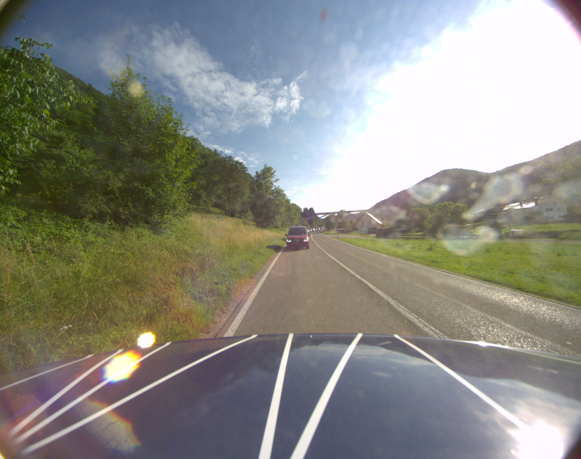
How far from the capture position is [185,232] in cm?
1231

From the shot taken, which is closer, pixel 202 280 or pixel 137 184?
pixel 202 280

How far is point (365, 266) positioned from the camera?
27.9 ft

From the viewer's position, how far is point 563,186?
28.0 feet

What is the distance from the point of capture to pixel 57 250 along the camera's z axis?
5.67m

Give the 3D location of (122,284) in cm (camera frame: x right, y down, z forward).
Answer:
(-371, 115, 448)

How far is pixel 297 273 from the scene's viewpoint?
766cm

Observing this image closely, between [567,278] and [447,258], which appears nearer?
[567,278]

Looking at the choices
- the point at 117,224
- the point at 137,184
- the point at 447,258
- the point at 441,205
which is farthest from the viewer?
the point at 441,205

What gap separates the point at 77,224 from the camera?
6851 millimetres

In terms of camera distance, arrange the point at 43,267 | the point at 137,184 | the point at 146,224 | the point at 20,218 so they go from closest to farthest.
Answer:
the point at 43,267 → the point at 20,218 → the point at 137,184 → the point at 146,224

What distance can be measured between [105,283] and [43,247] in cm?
262

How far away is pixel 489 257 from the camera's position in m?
11.9

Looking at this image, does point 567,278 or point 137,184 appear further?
point 137,184

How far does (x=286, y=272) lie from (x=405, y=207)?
260 feet

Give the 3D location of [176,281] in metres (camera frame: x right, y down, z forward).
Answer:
(-2.94, 1.28, 5.21)

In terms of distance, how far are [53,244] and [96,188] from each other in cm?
282

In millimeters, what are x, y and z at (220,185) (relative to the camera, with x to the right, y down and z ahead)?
(-19843, -12954, 57140)

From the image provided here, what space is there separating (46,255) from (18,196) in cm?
407

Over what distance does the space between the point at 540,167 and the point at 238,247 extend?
1473 centimetres

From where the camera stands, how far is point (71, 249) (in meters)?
5.74

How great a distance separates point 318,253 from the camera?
43.9 feet

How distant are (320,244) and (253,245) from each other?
7079mm
